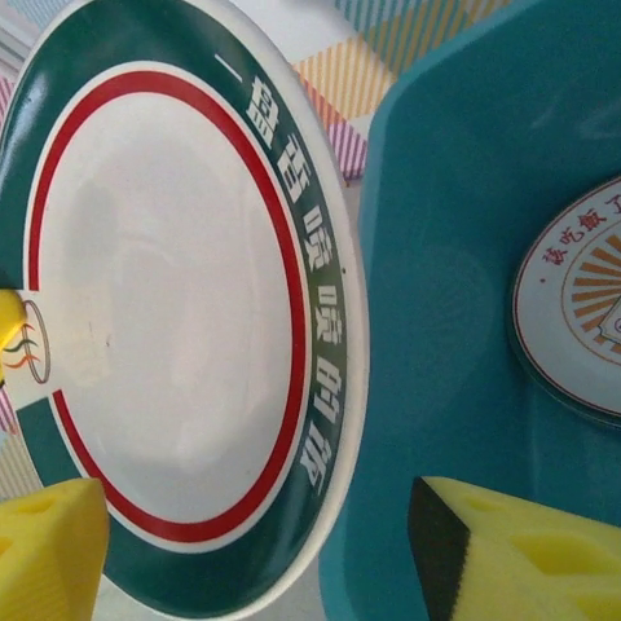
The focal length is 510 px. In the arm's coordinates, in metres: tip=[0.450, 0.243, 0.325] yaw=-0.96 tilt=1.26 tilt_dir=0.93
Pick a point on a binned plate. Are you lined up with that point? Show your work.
Binned plate: at (590, 303)
Where the gripper would land, going straight down: (315, 522)
Gap right in the picture ≈ 0.042 m
Gap up in the picture ≈ 0.179 m
Picture right, in the arm's axes = (cos(yaw), sin(yaw)) = (cos(-0.96), sin(-0.96)) = (0.574, -0.819)
Picture up, in the arm's axes = (-sin(yaw), cos(yaw)) = (0.819, 0.574)
Move = gap right × picture right + gap up × picture up = 0.042 × (0.574, -0.819) + 0.179 × (0.819, 0.574) = (0.171, 0.068) m
Target = tip + move = (0.450, 0.243) + (0.171, 0.068) = (0.621, 0.311) m
Distance to move = √(0.171² + 0.068²) = 0.184 m
Lined up (within 0.02 m)? 0.184 ≥ 0.02, so no
